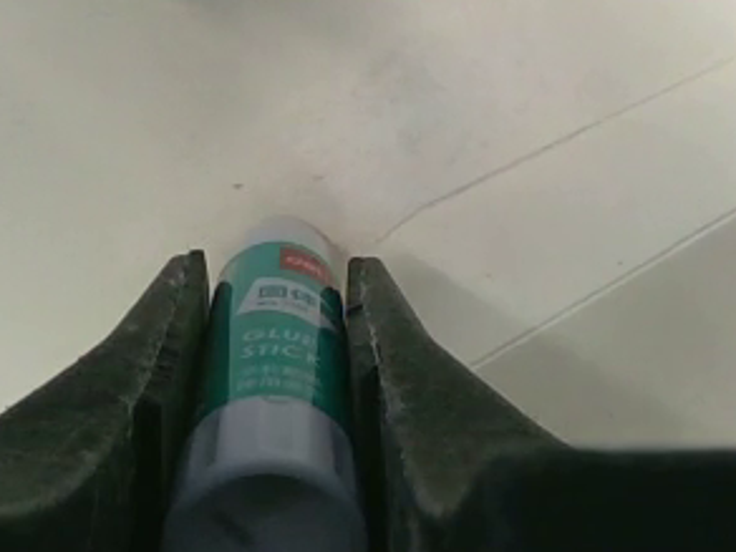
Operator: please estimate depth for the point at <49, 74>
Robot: 16.2 centimeters.
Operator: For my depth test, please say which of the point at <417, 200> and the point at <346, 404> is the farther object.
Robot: The point at <417, 200>.
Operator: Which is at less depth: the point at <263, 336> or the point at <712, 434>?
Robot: The point at <263, 336>.
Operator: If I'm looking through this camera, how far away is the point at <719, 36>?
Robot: 14.9 centimeters.
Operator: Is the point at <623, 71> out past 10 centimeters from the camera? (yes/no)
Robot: Yes.
